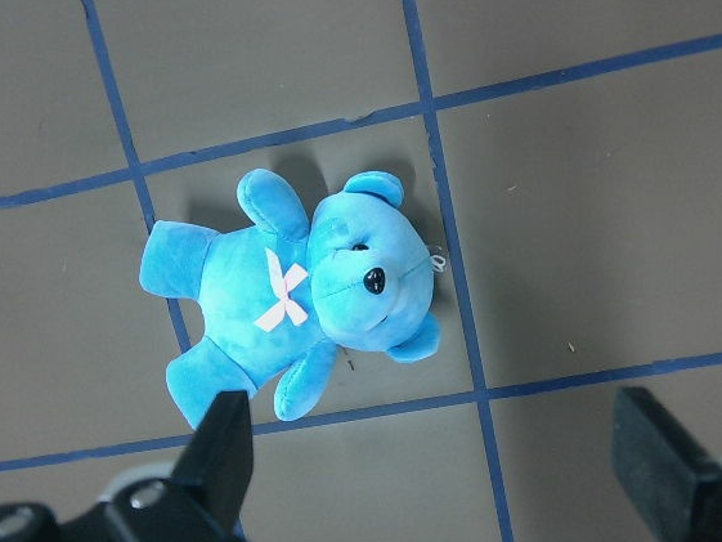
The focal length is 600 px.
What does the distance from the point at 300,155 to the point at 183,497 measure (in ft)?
1.255

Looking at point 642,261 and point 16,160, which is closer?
point 642,261

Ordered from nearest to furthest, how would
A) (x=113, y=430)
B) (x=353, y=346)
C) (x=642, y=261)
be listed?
(x=353, y=346) → (x=642, y=261) → (x=113, y=430)

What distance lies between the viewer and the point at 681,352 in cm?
44.8

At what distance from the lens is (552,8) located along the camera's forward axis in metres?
0.418

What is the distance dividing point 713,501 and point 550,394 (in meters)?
0.385

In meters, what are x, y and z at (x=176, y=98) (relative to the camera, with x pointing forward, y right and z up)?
(0.467, -0.143, 0.135)

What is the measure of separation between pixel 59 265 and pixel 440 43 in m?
0.357

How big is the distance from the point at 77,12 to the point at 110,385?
11.96 inches

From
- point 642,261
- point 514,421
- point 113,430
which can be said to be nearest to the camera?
point 642,261

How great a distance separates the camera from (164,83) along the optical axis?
18.35 inches

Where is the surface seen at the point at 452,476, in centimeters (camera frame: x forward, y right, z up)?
(49.0, 7.5, -16.9)

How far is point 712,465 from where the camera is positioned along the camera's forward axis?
0.105m

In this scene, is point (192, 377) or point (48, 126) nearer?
point (192, 377)

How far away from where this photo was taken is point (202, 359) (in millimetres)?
436

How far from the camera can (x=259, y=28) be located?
17.65 inches

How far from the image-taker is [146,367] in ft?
1.674

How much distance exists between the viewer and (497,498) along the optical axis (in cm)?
48.8

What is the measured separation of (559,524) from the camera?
0.484m

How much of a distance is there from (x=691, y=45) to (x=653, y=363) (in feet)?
0.772

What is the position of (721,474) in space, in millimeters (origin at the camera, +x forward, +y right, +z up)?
(102, 63, -36)

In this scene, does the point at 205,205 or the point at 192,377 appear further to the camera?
the point at 205,205

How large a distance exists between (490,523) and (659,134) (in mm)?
334
